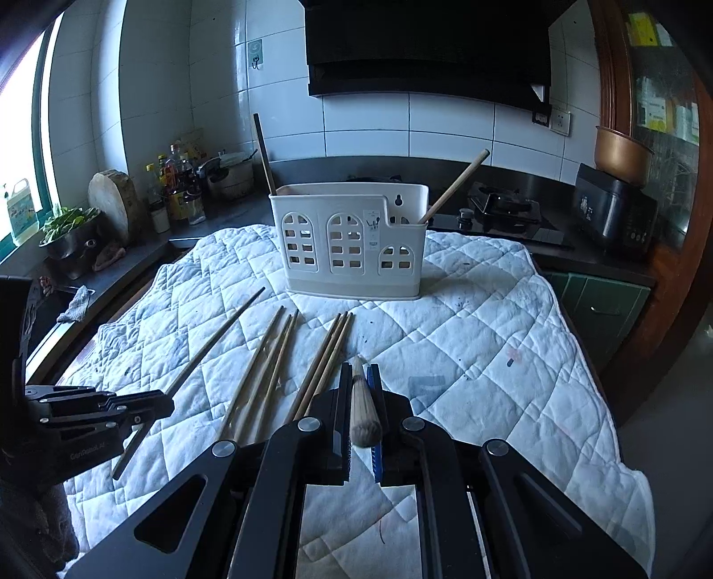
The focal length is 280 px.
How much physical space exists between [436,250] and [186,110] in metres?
1.276

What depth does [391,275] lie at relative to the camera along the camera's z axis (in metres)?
0.348

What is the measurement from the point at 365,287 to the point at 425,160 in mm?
791

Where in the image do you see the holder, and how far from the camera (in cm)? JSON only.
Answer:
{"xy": [352, 241], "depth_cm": 32.2}

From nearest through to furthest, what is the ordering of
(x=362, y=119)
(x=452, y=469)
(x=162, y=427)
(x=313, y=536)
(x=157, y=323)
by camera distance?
(x=452, y=469) → (x=313, y=536) → (x=162, y=427) → (x=157, y=323) → (x=362, y=119)

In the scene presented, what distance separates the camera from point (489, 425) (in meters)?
0.210

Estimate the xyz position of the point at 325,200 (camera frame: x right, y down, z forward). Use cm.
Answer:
(-3.4, -11.7, 29.4)

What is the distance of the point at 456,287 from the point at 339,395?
0.329 metres

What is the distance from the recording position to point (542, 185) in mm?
840

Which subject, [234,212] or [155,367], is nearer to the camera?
[155,367]

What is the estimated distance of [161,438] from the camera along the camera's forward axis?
0.644 feet

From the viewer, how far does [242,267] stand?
45.9cm

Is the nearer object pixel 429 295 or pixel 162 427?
pixel 162 427

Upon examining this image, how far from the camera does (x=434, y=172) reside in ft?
3.036

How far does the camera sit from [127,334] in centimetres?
32.1

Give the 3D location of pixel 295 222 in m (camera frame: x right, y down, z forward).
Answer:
(-0.073, -0.099, 0.322)

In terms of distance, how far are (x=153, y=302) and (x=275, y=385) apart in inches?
12.21

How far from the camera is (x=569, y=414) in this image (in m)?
0.198
